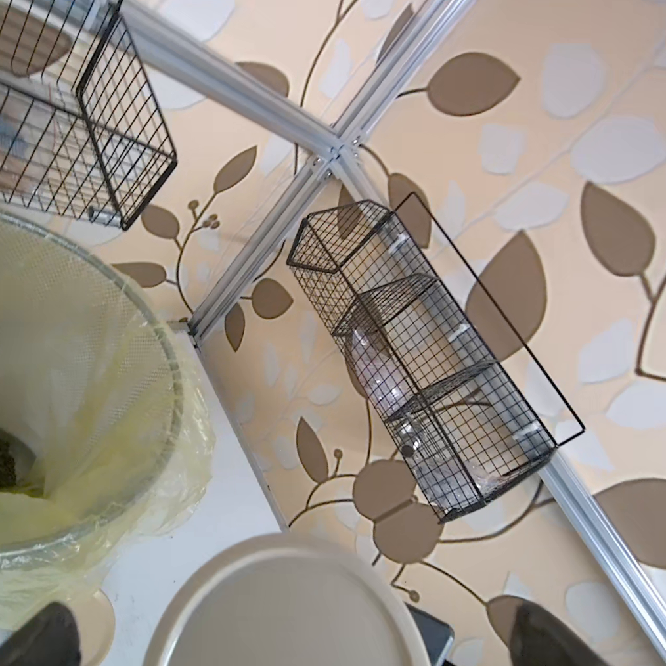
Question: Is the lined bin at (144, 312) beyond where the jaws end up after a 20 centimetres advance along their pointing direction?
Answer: Yes.

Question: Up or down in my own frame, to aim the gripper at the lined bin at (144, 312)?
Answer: Down.

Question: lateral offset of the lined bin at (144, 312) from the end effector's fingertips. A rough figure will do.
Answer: 0.14 metres left.

